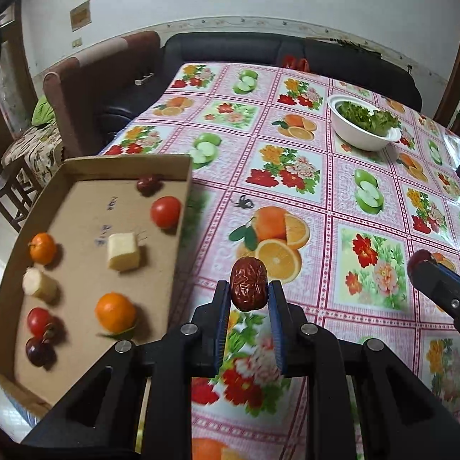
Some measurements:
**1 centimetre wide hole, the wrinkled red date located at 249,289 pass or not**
No.

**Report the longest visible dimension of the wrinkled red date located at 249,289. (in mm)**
Estimated 31 millimetres.

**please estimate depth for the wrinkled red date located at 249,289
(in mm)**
112 millimetres from the camera.

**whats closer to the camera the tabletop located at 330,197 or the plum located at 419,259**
The plum, by the look of it.

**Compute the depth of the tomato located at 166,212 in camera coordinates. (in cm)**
Roughly 19.9 centimetres from the viewpoint.

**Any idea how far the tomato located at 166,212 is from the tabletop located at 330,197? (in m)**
Somewhere around 0.197 metres.

